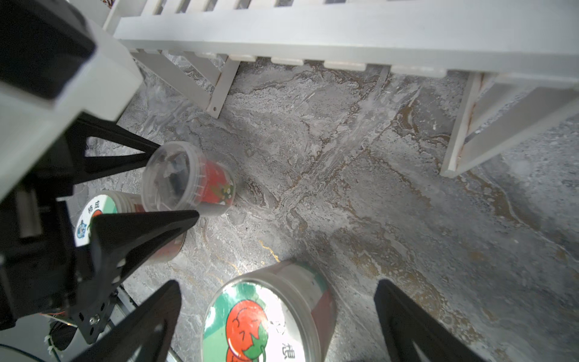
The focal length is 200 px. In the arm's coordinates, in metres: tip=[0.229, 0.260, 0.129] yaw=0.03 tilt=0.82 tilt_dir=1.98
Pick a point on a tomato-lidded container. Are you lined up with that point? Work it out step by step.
Tomato-lidded container: pixel (260, 320)
Spot straight below the gripper: (325, 265)
Offset right in the image ≈ -0.029 m
Offset up in the image ≈ -0.024 m
Image right, in the arm's axes = (cos(yaw), sin(yaw)) = (cos(0.03), sin(0.03)) = (1.000, 0.030)
Image up, in the arm's axes = (-sin(yaw), cos(yaw)) = (-0.030, 1.000)
Move = offset right × image right + offset up × image up = -0.029 × (1.000, 0.030) + (-0.024) × (-0.030, 1.000) = (-0.028, -0.025) m
Target = tip + move = (0.229, 0.260) + (-0.028, -0.025) = (0.201, 0.235) m
Distance to move = √((-0.028)² + (-0.025)²) = 0.038 m
Lined up (within 0.02 m)? 0.038 ≥ 0.02, so no
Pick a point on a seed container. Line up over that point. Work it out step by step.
Seed container: pixel (188, 179)
Spot straight below the gripper: (325, 265)
Offset right in the image ≈ -0.106 m
Offset up in the image ≈ 0.071 m
Image right, in the arm's axes = (cos(yaw), sin(yaw)) = (cos(0.03), sin(0.03)) = (1.000, 0.030)
Image up, in the arm's axes = (-sin(yaw), cos(yaw)) = (-0.030, 1.000)
Move = offset right × image right + offset up × image up = -0.106 × (1.000, 0.030) + 0.071 × (-0.030, 1.000) = (-0.108, 0.068) m
Target = tip + move = (0.229, 0.260) + (-0.108, 0.068) = (0.121, 0.328) m
Distance to move = √((-0.108)² + 0.068²) = 0.128 m
Already lined up (within 0.02 m)? 0.128 ≥ 0.02, so no
